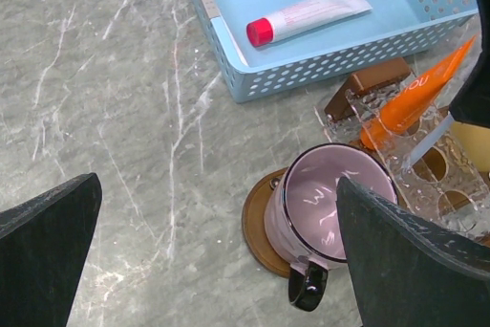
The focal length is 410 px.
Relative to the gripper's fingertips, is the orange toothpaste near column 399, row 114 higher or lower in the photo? higher
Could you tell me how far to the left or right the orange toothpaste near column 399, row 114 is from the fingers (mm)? right: 143mm
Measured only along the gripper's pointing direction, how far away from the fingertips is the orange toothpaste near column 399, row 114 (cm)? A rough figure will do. 15cm
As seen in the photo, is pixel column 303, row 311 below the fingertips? yes
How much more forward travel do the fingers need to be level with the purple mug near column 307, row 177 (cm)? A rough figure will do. 11cm
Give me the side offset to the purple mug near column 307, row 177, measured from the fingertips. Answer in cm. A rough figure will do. right: 7cm
